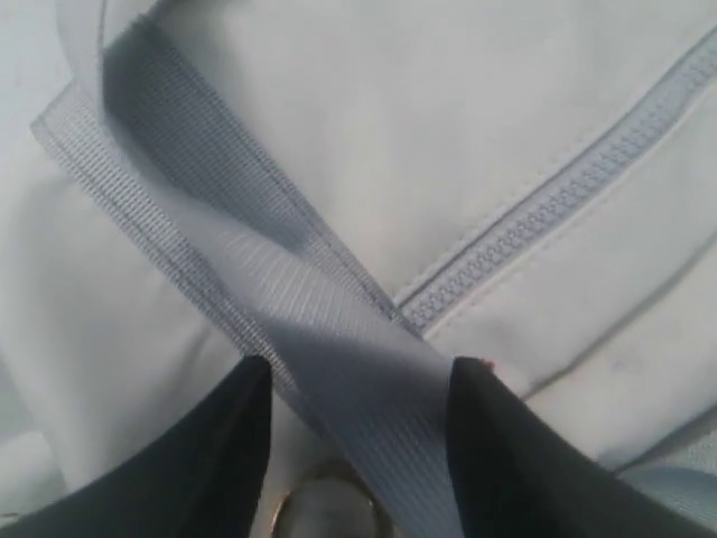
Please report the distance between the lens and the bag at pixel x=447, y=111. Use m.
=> 0.151 m
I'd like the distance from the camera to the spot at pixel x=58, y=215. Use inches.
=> 5.2 in
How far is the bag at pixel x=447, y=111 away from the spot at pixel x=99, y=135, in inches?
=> 3.5 in
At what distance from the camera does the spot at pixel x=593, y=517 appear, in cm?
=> 6.5 cm
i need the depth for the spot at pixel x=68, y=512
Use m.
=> 0.063 m
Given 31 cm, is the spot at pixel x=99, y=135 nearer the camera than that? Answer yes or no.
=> yes
